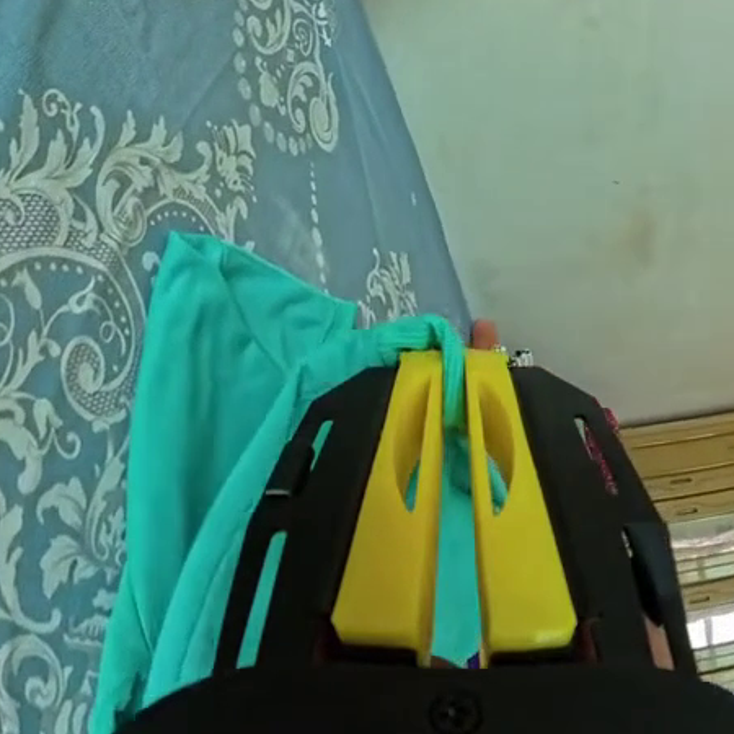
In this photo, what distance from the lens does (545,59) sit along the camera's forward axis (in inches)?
34.98

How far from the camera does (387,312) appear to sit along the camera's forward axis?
83.2 cm

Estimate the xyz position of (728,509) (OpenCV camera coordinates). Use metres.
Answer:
(1.924, 0.795, 1.884)

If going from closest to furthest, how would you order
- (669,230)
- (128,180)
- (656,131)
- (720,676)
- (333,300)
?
(128,180), (333,300), (656,131), (669,230), (720,676)

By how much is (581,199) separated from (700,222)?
1.451ft

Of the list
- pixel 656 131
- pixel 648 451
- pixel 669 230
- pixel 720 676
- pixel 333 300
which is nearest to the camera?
pixel 333 300

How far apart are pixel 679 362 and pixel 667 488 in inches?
30.01

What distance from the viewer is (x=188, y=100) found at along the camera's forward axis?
372mm

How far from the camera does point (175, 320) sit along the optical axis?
1.056 feet

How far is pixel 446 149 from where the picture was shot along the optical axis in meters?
1.149

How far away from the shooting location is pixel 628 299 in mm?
1545

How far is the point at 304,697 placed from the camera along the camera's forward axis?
5.1 cm

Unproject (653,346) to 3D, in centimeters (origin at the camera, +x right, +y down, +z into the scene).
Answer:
(127.5, -9.5, 177.9)

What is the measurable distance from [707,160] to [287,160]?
1.211 m

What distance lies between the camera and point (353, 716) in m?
0.048

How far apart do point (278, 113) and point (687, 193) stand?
4.108ft

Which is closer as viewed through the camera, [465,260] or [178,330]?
[178,330]

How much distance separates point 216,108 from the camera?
0.412 meters

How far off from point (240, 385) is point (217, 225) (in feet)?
0.511

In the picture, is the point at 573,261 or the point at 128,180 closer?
the point at 128,180

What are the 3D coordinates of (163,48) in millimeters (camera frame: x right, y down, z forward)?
(-194, -279, 335)

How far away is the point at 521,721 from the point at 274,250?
0.508 meters
